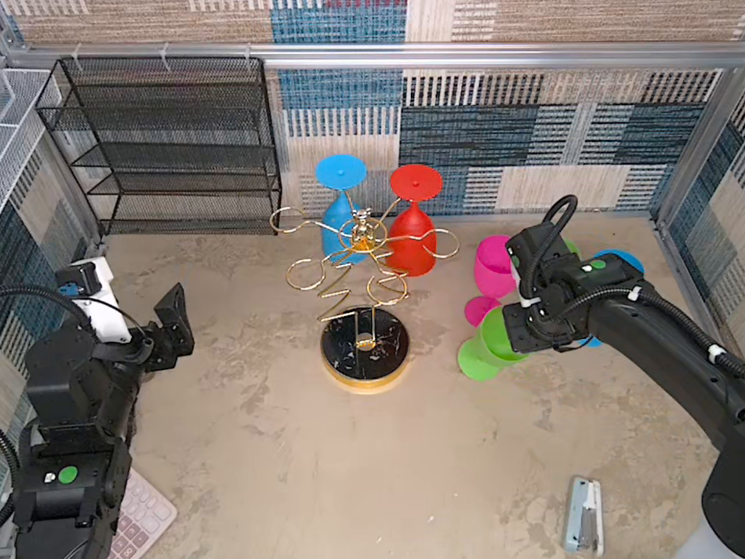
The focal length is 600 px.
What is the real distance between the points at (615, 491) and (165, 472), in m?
0.671
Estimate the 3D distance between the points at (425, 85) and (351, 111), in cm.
13.9
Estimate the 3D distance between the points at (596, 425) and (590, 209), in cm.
51.1
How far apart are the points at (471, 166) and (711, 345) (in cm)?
71.2
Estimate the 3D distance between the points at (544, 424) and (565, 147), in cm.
53.8
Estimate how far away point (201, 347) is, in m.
1.040
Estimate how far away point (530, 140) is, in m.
1.135
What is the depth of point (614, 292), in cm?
59.3
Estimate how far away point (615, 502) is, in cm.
86.6
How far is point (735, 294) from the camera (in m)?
1.053
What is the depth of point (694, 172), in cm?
115.7
